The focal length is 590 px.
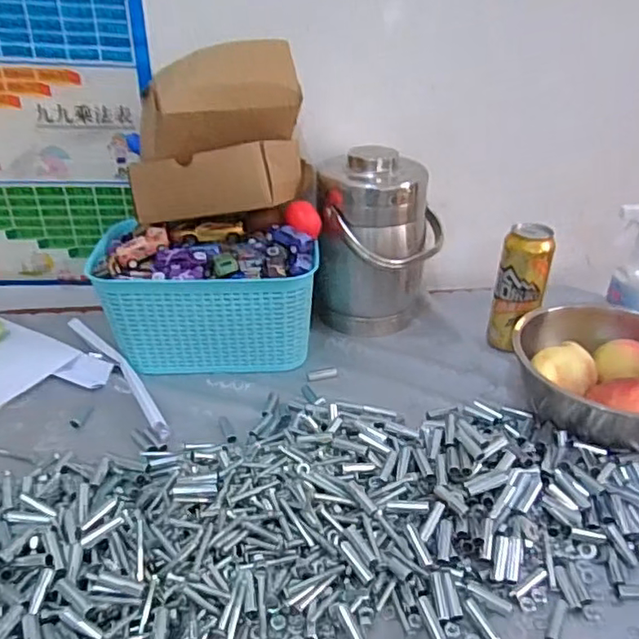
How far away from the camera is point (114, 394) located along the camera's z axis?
731mm

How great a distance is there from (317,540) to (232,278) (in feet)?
1.101

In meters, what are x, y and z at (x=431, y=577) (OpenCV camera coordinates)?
(0.096, 0.221, 0.474)

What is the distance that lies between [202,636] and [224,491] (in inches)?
5.18

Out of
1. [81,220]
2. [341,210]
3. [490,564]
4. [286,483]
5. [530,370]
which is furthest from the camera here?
[81,220]

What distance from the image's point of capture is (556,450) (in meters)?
0.584

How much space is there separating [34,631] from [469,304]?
0.730 metres

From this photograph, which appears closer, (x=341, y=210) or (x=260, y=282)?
(x=260, y=282)

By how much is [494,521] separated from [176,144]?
536 millimetres

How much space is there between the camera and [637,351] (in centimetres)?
68.3

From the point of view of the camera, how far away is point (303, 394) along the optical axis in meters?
0.716

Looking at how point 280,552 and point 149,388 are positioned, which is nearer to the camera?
point 280,552

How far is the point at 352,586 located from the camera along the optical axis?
475 millimetres

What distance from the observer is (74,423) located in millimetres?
686

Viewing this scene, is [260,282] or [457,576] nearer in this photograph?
[457,576]

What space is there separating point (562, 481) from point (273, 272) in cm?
39.5

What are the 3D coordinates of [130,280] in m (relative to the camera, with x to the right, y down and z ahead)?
(-0.219, -0.042, 0.705)

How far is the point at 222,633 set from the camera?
0.440m

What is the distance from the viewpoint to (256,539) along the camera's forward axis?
50.2 centimetres

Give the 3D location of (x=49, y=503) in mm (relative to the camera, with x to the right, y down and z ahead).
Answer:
(-254, 175, 545)

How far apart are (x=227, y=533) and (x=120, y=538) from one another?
9.4 centimetres

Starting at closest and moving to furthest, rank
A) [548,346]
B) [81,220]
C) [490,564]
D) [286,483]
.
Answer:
1. [490,564]
2. [286,483]
3. [548,346]
4. [81,220]

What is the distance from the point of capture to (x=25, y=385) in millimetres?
746
